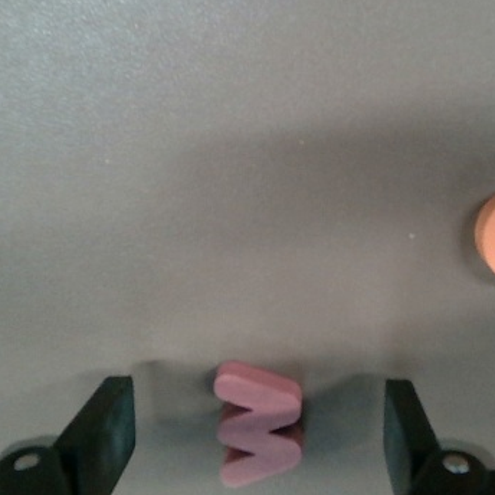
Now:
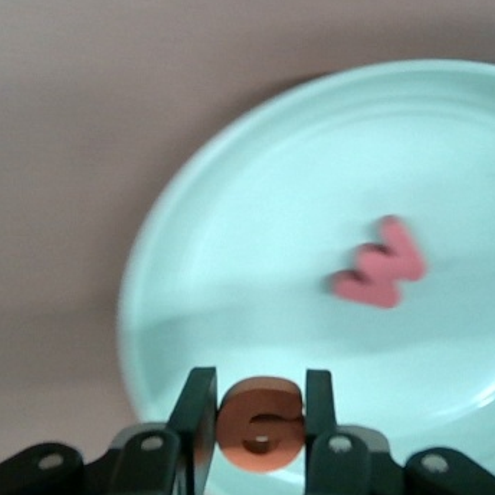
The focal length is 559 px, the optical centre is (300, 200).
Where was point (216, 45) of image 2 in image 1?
out of view
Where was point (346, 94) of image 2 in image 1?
out of view
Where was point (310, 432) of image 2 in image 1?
on the gripper
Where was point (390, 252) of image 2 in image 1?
out of view
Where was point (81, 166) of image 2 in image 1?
out of view
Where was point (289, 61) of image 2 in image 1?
out of view
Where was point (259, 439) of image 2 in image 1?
moved
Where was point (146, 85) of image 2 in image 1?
out of view
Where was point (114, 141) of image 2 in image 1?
out of view
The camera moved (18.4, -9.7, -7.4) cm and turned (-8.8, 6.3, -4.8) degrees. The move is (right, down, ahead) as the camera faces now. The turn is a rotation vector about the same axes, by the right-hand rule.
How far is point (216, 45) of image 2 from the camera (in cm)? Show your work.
Match in image 1: out of view, so can't triangulate
Depth by eye ≈ 18.5 cm
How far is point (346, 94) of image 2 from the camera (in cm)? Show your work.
Match in image 1: out of view, so can't triangulate
Depth by eye ≈ 17.4 cm
